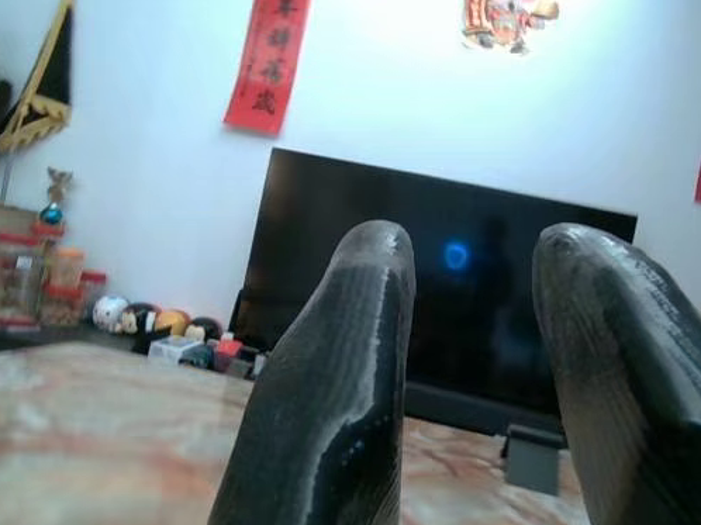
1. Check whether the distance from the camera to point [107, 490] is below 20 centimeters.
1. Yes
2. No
2.
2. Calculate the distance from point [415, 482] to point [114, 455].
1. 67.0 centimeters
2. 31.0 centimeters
2.
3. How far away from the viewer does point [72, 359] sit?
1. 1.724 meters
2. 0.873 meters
2.
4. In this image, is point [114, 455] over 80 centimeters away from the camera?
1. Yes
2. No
2.
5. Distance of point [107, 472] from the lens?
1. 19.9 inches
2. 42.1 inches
1.
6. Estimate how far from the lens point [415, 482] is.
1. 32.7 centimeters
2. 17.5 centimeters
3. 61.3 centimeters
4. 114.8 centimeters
3.
